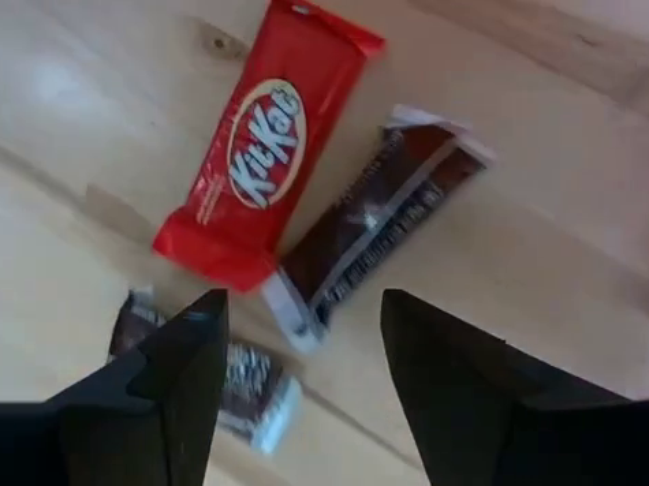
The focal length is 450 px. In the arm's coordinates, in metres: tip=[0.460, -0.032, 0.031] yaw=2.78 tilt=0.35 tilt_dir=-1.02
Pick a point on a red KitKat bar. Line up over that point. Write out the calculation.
Red KitKat bar: pixel (265, 150)
Where the gripper would land: (327, 297)
Offset right in the picture ≈ -0.020 m
Offset up in the picture ≈ 0.041 m
Picture right, in the arm's axes = (cos(yaw), sin(yaw)) = (cos(2.78), sin(2.78)) = (-0.935, 0.354)
Picture up, in the arm's axes = (-sin(yaw), cos(yaw)) = (-0.354, -0.935)
Move = offset right × picture right + offset up × picture up = -0.020 × (-0.935, 0.354) + 0.041 × (-0.354, -0.935) = (0.004, -0.045) m
Goal = tip + move = (0.460, -0.032) + (0.004, -0.045) = (0.464, -0.077) m
Distance to move = √(0.004² + (-0.045)²) = 0.045 m
Lined up already (within 0.02 m)? 0.045 ≥ 0.02, so no
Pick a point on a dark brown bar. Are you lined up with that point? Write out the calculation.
Dark brown bar: pixel (377, 212)
Where the gripper would land: (327, 297)
Offset right in the picture ≈ 0.013 m
Offset up in the picture ≈ 0.024 m
Picture right, in the arm's axes = (cos(yaw), sin(yaw)) = (cos(2.78), sin(2.78)) = (-0.935, 0.354)
Picture up, in the arm's axes = (-sin(yaw), cos(yaw)) = (-0.354, -0.935)
Move = offset right × picture right + offset up × picture up = 0.013 × (-0.935, 0.354) + 0.024 × (-0.354, -0.935) = (-0.021, -0.018) m
Goal = tip + move = (0.460, -0.032) + (-0.021, -0.018) = (0.439, -0.050) m
Distance to move = √((-0.021)² + (-0.018)²) = 0.028 m
Lined up (within 0.02 m)? 0.028 ≥ 0.02, so no
